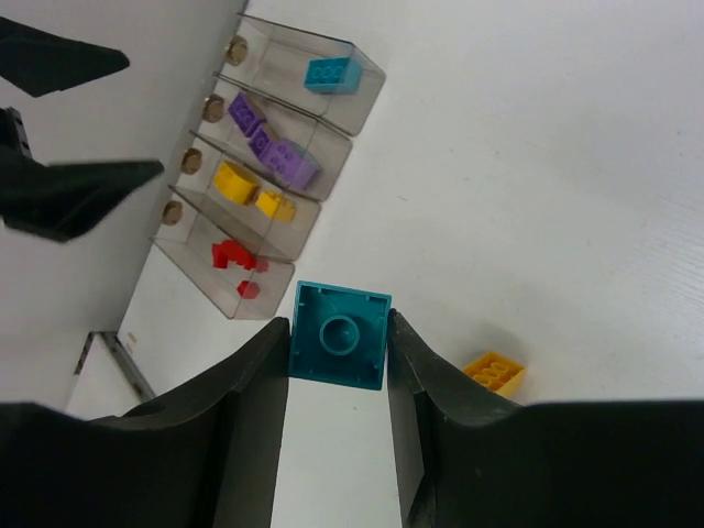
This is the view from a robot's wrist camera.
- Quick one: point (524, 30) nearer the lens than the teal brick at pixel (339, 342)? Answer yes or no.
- No.
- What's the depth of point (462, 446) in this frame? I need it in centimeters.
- Depth: 4.6 centimeters.
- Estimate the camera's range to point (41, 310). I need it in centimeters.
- It's about 71.4 centimeters away.
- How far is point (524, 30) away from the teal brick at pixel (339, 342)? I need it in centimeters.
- About 36.8 centimeters, straight-line.
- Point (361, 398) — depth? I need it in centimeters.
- It's about 43.5 centimeters away.
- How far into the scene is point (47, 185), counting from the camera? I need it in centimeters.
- Estimated at 24.8 centimeters.
